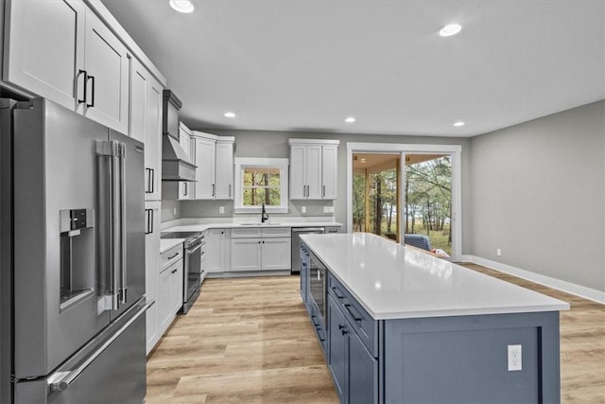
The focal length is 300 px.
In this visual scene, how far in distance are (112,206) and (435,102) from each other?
390 centimetres

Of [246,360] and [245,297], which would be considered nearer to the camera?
[246,360]

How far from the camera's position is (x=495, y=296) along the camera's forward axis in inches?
51.3

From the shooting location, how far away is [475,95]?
3.62 m

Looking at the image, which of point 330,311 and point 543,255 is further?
point 543,255

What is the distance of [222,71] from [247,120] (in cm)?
182

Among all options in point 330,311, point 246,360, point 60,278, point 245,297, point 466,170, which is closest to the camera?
point 60,278

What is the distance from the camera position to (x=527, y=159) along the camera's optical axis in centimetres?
481

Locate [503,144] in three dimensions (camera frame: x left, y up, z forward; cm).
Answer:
(-358, 103, 528)

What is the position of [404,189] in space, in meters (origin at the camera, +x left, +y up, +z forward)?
(-2.01, 0.24, 5.86)

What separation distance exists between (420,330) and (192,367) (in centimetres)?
192

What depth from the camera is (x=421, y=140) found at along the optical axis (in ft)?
19.4

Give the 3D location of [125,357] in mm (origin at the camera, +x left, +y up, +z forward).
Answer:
(896, -784, 1498)

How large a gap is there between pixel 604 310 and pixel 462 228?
2.73 meters

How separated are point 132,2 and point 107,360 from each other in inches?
83.2

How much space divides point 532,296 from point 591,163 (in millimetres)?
3919

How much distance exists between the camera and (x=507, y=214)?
17.1 ft

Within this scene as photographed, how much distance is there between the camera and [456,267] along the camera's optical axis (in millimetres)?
1894

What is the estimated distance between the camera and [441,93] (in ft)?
11.7

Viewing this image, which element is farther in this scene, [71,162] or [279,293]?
[279,293]

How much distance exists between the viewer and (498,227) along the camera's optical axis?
17.6 ft

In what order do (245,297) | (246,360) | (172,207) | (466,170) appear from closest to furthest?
(246,360) → (245,297) → (172,207) → (466,170)

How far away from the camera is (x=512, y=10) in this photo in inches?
79.6
